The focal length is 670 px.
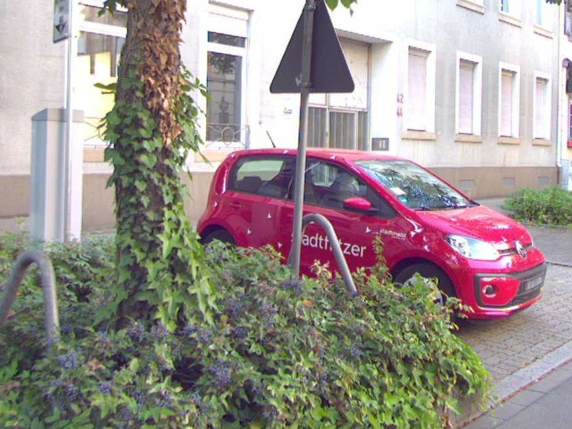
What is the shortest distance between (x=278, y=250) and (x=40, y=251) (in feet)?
7.40

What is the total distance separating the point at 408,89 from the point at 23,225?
36.8 feet

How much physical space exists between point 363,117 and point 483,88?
4.78 meters

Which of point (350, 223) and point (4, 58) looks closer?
point (350, 223)

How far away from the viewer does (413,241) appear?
5.62 m

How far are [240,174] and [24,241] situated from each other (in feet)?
7.42

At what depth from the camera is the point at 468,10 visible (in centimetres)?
1729

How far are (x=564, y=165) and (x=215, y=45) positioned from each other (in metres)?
15.3

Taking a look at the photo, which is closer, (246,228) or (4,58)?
(246,228)

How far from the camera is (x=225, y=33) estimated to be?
13.4m

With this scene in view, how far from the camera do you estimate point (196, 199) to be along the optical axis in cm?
339

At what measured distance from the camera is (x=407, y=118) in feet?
50.7

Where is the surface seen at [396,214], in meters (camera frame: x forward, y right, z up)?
(5.77, 0.95, 0.01)

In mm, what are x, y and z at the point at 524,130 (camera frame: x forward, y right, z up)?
(20243, 7244, 2466)

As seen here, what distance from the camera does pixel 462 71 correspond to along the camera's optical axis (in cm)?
1759

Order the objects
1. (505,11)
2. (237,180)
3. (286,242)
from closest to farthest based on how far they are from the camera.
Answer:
(286,242), (237,180), (505,11)

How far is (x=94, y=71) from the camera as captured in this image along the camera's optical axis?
55.3 feet

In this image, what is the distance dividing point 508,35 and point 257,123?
10.6 meters

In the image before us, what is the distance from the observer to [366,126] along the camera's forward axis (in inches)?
618

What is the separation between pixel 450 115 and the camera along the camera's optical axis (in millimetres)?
16914

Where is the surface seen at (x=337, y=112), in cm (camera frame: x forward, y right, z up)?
(1629, 127, 243)

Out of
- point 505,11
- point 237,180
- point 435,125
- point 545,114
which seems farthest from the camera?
point 545,114

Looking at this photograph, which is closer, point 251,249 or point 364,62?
point 251,249
